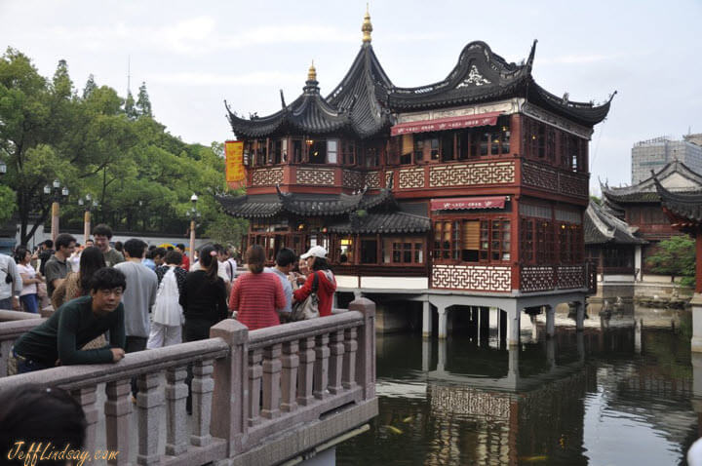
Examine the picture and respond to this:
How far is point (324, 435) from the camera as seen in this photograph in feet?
21.7

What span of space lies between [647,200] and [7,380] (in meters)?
42.7

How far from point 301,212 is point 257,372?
18.9m

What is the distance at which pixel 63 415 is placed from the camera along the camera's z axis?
5.99ft

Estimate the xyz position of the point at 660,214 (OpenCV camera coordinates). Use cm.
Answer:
(1975, -115, 4097)

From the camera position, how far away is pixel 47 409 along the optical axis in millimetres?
1804

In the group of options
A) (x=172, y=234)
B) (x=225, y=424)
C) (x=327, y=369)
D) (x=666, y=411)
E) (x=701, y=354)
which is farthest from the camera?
(x=172, y=234)

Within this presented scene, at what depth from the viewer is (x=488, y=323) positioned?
27.5 m

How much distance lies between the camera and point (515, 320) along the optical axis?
843 inches

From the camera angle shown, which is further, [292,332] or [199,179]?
[199,179]

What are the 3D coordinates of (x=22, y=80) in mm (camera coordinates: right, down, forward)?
(-16209, -7538, 31719)

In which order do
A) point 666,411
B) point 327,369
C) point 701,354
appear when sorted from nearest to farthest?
point 327,369 → point 666,411 → point 701,354

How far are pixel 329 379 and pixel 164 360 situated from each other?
2836 millimetres

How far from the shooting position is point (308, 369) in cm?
645

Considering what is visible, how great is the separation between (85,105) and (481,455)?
31.0 metres

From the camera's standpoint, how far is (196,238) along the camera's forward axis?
158ft

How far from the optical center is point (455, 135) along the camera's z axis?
22953mm

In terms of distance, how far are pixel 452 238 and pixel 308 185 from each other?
626 cm

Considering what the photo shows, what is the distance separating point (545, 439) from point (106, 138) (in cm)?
3093

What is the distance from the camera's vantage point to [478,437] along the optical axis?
12.0m

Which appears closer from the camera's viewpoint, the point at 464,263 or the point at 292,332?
the point at 292,332

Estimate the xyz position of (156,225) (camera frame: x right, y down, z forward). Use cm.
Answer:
(-1553, -58, 5125)

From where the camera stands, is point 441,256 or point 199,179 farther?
point 199,179
